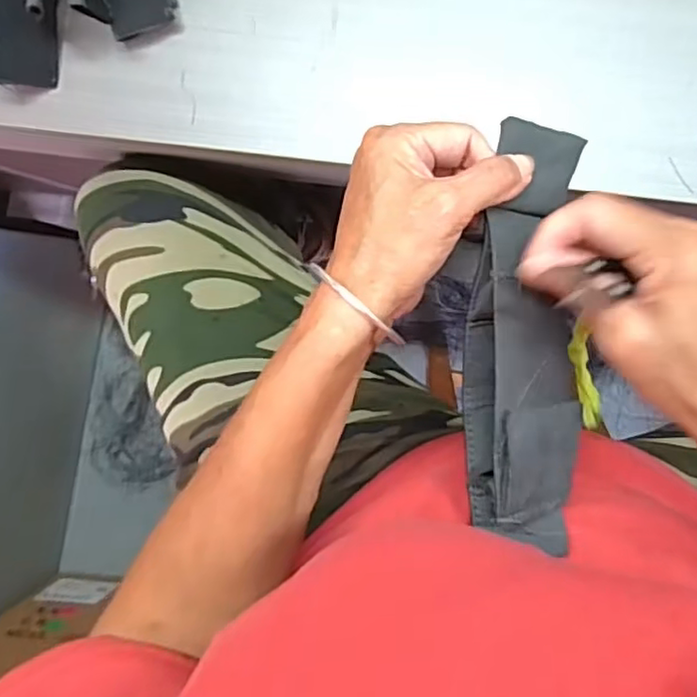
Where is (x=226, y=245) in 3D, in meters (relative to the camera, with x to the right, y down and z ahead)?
(-0.086, -0.083, 0.499)

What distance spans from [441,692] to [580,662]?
5.0 cm

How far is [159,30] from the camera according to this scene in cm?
43.3

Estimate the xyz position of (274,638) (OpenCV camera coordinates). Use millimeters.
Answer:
(-21, 93, 246)

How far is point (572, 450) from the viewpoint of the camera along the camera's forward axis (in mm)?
308

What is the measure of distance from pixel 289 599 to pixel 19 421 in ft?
3.250

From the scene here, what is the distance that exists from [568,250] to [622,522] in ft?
0.520

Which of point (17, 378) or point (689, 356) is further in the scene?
point (17, 378)

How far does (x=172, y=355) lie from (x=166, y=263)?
66 millimetres

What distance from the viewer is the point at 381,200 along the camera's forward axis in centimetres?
26.8

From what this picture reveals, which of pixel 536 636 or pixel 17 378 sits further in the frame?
pixel 17 378

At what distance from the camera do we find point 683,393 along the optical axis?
0.822 ft

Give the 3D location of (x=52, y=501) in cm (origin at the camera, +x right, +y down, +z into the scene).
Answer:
(-46.9, 22.8, 123.3)

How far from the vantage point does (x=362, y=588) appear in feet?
0.877

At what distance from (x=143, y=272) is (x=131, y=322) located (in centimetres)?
3.8

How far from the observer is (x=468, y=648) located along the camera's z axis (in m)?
0.239

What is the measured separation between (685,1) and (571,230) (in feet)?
0.862

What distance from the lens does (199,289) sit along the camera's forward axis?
486 millimetres

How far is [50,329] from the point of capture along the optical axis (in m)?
1.147

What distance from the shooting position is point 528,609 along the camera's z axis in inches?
9.94
